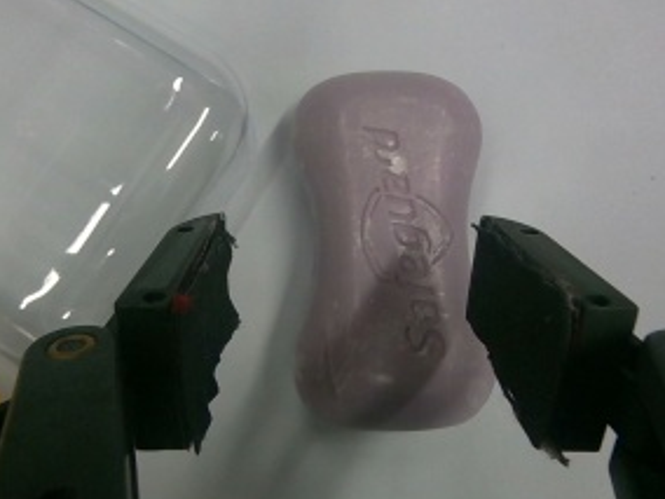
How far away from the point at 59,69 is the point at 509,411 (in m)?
0.170

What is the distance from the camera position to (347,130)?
0.125 m

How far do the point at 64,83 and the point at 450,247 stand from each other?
0.415ft

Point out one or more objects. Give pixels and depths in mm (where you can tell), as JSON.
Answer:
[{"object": "clear plastic lid", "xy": [8, 134]}, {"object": "pale purple soap bar", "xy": [394, 263], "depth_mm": 120}]

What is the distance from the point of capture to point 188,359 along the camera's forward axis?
0.074m

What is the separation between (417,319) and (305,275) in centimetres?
4.3

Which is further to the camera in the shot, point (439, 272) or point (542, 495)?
point (542, 495)

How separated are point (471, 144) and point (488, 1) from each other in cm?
6.5

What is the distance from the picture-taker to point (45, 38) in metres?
0.154

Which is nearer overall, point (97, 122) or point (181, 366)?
point (181, 366)

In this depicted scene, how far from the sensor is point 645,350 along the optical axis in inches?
2.76

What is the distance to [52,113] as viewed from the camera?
15.1cm

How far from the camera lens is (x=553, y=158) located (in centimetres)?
15.9

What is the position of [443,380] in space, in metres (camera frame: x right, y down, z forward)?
(0.025, 0.030, 0.119)

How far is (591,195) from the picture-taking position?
0.158 meters

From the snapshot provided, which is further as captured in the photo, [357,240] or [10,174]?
[10,174]

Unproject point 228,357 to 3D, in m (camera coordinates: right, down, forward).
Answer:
(-0.030, 0.031, 0.145)

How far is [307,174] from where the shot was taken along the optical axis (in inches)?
5.20
